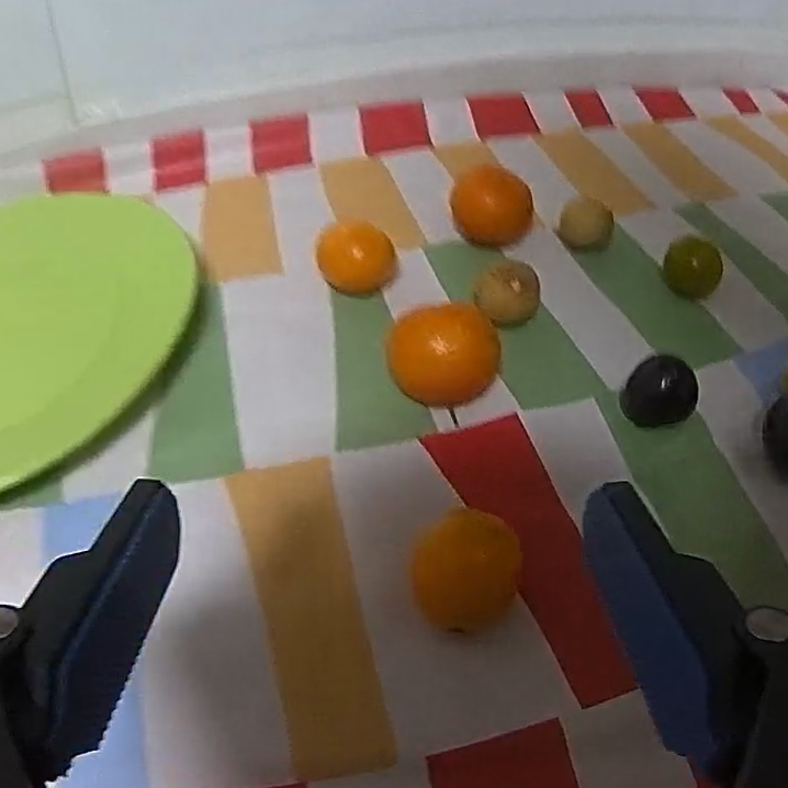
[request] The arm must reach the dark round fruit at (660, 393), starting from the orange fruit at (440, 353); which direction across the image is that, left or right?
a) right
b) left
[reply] a
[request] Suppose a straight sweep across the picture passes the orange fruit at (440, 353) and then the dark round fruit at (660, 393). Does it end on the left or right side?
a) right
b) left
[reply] a
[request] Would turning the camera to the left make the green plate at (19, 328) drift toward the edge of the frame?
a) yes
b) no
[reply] b
